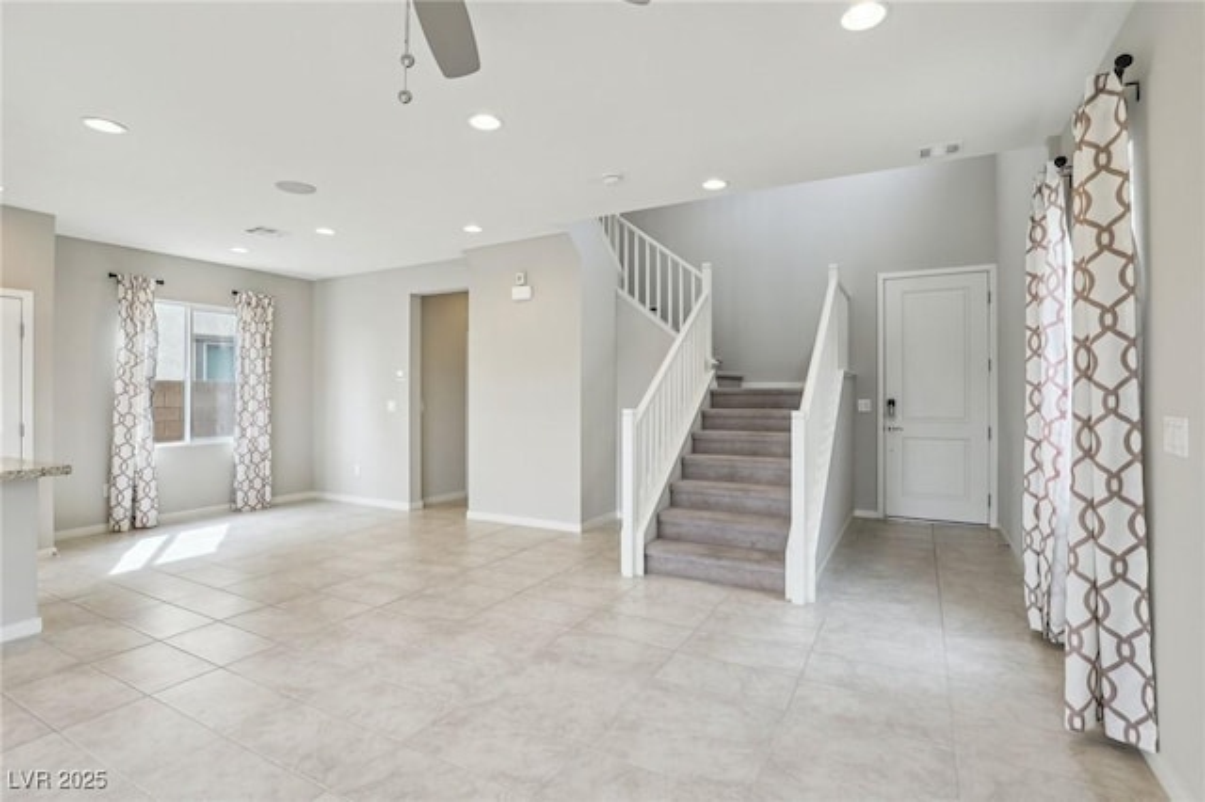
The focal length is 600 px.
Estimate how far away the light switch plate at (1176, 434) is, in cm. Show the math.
Edge pixels: (1176, 416), (1176, 456)
Physical size ≈ 12.4 cm
Size in the image = 456 - 416 = 40 px
Distance from the camera = focal length × physical size / size in the image = 600 × 12.4 / 40 = 186.0 cm
